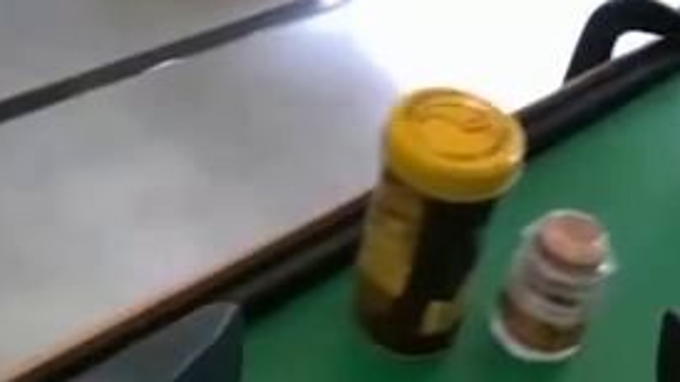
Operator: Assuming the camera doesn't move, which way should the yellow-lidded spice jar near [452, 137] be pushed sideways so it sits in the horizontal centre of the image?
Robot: Left
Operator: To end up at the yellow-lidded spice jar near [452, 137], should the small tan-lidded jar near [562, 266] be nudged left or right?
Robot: Left
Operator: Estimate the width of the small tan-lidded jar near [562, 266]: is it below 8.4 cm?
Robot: Yes
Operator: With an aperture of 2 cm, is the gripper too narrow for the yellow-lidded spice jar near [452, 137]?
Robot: Yes
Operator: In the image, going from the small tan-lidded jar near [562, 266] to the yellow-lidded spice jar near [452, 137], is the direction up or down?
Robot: Up
